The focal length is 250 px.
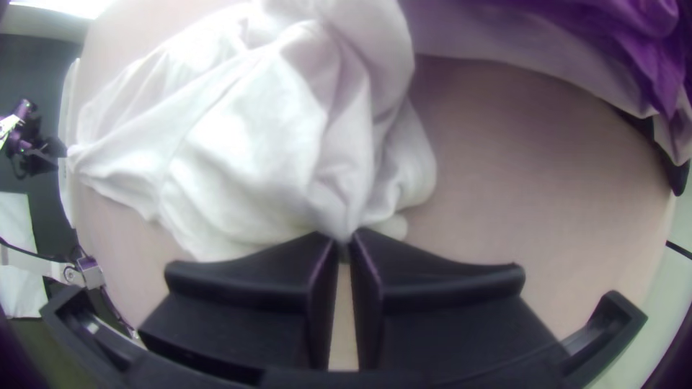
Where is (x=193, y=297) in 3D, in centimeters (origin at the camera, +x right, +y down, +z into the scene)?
(-3.0, 2.6, 3.7)

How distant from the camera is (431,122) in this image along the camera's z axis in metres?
0.13

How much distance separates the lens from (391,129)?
0.12 m

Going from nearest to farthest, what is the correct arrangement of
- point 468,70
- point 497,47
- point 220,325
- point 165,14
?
point 220,325 → point 497,47 → point 468,70 → point 165,14

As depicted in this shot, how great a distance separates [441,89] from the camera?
0.13 m

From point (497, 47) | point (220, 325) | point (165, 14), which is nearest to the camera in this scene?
point (220, 325)

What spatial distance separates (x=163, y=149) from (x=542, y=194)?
256 mm

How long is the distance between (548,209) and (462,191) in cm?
6.2

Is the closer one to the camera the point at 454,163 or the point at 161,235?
the point at 454,163

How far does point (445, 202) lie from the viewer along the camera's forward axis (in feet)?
0.42

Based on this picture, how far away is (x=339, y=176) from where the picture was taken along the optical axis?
94 mm

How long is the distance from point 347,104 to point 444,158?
0.07 meters

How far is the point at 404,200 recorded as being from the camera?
11.8 cm

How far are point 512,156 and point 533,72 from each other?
2.15 inches

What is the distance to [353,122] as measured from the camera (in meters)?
0.10

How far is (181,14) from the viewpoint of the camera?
18.0cm

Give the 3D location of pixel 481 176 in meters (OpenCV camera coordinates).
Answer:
(0.075, 0.006, 0.123)

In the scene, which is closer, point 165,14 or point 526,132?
point 526,132

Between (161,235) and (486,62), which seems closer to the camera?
(486,62)

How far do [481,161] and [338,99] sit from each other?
0.279ft

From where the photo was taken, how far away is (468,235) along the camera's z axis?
0.415 ft

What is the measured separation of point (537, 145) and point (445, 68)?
0.233ft

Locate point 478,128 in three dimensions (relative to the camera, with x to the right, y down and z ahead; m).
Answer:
(0.073, -0.020, 0.122)
